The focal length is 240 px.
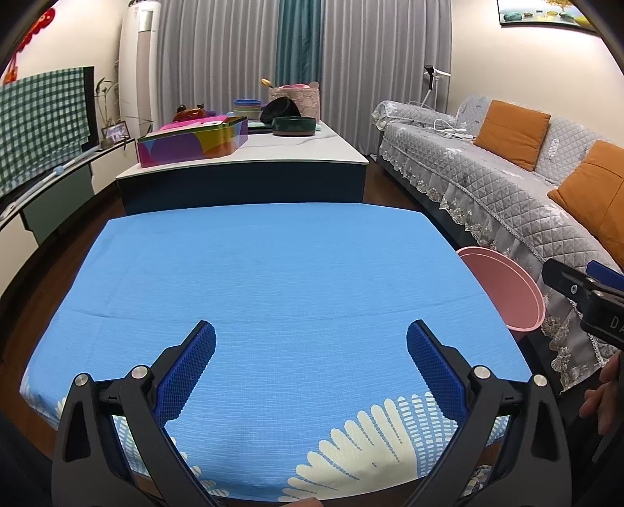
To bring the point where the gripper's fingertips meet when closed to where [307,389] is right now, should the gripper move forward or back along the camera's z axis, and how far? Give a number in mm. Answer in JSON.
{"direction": "forward", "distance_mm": 66}

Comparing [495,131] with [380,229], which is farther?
[495,131]

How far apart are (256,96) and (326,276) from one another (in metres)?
2.136

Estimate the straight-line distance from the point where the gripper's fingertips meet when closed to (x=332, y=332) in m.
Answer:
0.134

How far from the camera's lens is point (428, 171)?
3.428ft

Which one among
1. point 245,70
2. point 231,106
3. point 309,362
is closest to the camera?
point 309,362

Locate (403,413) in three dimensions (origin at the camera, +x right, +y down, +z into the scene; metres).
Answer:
(0.084, 0.146, 0.175)

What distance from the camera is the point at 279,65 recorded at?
161.9cm

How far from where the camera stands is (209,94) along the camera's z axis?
5.615 ft

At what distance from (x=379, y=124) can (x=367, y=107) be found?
52.7cm

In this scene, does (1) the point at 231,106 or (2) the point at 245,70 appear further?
(1) the point at 231,106

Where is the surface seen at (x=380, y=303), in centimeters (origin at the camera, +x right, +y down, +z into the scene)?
(8.6, 6.1, 28.9)

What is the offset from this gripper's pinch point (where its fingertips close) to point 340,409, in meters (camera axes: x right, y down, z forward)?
(0.025, 0.104, 0.051)

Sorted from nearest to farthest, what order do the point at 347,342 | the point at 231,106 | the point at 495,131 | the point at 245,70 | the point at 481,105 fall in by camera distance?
the point at 347,342 → the point at 495,131 → the point at 481,105 → the point at 245,70 → the point at 231,106

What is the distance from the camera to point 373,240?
0.402m

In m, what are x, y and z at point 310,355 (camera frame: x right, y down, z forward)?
(-0.002, 0.102, 0.228)

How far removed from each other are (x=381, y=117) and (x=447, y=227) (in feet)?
3.625

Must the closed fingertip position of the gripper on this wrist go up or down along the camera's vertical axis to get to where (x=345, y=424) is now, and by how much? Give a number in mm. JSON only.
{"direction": "down", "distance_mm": 113}

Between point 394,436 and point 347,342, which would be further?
point 347,342

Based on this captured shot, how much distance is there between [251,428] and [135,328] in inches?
7.32

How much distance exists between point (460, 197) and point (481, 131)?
837mm

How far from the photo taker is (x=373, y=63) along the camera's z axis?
1655 millimetres

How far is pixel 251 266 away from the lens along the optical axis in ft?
1.098

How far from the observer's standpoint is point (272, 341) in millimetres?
239

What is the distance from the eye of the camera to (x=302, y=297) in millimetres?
292

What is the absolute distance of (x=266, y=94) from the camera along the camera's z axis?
1.793 meters

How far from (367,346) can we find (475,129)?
1885 mm
